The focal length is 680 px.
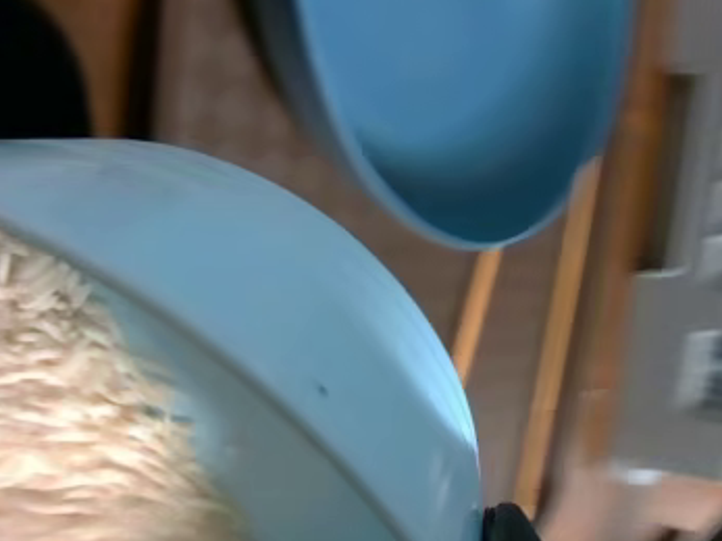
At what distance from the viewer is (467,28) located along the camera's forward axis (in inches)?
12.20

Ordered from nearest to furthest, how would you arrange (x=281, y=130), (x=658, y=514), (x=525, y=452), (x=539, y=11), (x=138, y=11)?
(x=138, y=11), (x=281, y=130), (x=539, y=11), (x=525, y=452), (x=658, y=514)

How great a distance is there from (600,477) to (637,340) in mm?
123

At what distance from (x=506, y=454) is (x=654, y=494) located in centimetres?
33.1

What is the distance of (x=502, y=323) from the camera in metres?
0.38

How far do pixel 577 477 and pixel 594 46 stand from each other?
0.32 meters

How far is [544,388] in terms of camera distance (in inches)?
16.53

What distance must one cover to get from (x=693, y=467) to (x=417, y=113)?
1.127 ft

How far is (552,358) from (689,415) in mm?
130

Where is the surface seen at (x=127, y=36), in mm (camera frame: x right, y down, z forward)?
(-65, -66, 206)

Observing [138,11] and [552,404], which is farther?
[552,404]

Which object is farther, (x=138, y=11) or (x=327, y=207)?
(x=327, y=207)

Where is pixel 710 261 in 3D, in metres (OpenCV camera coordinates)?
(0.249, -0.007, 0.452)

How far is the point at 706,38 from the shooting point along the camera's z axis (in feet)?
1.48

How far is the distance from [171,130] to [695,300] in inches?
15.23

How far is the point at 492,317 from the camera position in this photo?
36.8 cm

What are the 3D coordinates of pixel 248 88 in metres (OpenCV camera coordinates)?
(-0.036, -0.061, 0.237)

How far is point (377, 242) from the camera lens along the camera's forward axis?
0.957 ft

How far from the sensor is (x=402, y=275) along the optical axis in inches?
12.10

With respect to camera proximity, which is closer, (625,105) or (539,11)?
(539,11)

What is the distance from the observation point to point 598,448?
0.51 m

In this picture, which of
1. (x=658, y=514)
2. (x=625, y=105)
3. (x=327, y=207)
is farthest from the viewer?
(x=658, y=514)

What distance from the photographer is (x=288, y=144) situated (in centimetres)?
25.1
